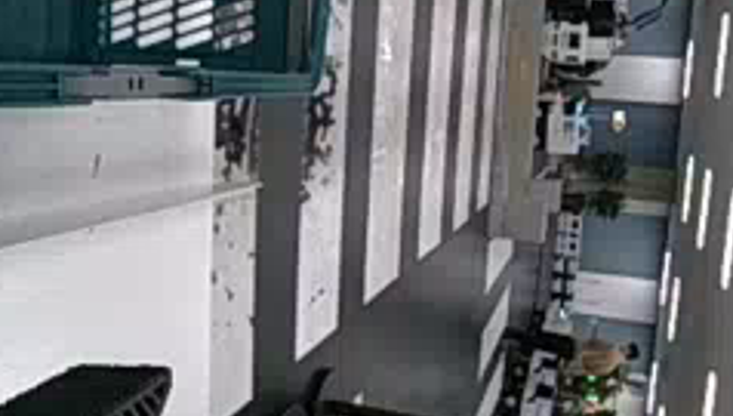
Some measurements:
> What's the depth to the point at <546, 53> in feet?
28.4 feet.
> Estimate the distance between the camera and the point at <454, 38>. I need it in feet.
14.4 feet.
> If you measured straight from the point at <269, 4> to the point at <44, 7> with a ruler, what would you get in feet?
0.4 feet.
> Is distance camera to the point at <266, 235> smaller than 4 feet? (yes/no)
No.
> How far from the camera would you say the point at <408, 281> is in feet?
13.1 feet.
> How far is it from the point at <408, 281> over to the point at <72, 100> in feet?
12.5 feet.
